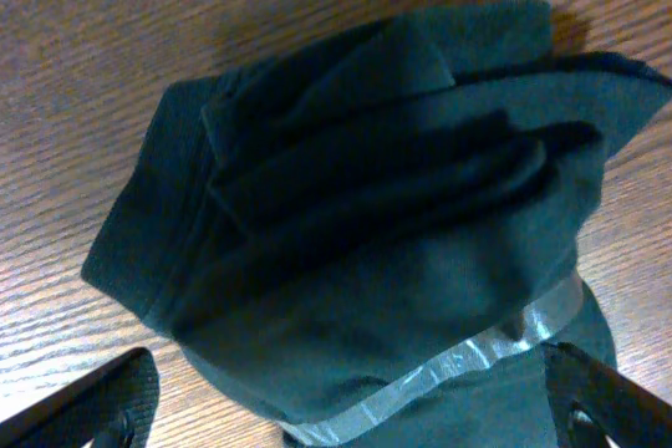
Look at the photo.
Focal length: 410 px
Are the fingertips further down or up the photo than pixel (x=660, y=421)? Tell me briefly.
The fingertips are further up in the photo.
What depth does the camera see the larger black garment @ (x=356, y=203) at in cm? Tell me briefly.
Approximately 9.0 cm.
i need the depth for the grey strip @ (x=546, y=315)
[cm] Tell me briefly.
Looks like 10.6 cm.
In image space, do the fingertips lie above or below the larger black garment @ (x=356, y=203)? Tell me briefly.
The fingertips appear below the larger black garment @ (x=356, y=203) in the 2D image.
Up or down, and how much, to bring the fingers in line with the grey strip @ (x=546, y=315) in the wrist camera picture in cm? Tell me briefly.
Should be 0.5 cm up.
